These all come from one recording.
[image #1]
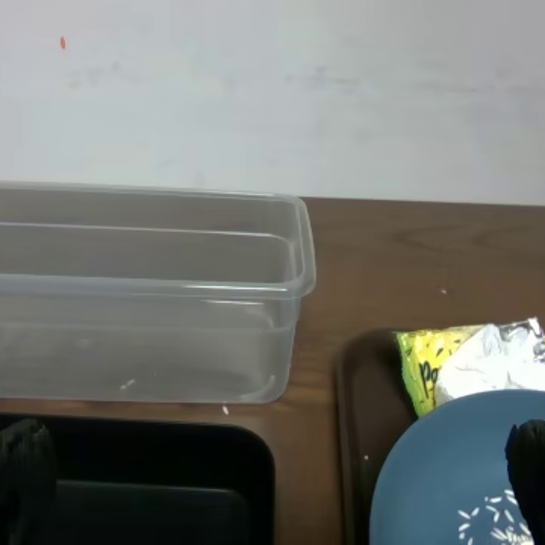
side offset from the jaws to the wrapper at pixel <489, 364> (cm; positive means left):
-14
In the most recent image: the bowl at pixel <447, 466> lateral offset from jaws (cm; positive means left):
-9
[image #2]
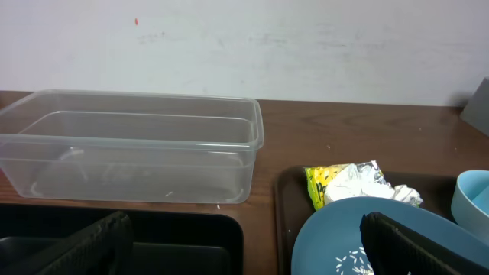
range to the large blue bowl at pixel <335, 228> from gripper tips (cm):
20
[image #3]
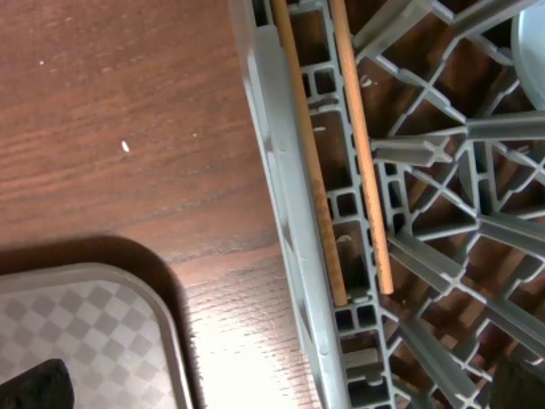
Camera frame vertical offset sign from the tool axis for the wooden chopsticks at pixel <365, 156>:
up
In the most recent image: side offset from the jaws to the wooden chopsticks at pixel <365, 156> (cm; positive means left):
-5
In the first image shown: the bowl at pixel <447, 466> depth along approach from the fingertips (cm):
12
